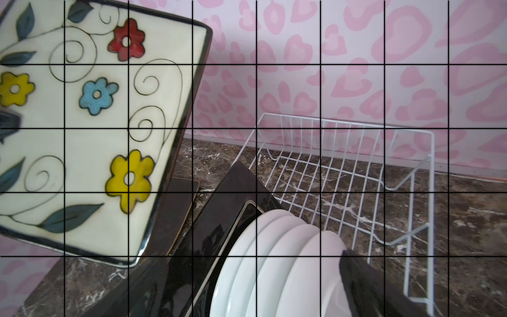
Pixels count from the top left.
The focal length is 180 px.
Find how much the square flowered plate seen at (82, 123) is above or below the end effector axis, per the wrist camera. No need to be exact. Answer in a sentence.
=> I'd say 41 mm up.
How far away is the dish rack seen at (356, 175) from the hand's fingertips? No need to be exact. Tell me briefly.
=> 404 mm.
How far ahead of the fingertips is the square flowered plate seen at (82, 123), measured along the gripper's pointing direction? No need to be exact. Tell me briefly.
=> About 101 mm along the axis.
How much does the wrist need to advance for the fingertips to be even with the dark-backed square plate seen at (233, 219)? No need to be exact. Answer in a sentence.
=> It's 101 mm.
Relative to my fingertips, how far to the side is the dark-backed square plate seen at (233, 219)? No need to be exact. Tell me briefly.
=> 24 mm to the left, approximately.
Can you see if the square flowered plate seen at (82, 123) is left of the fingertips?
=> yes
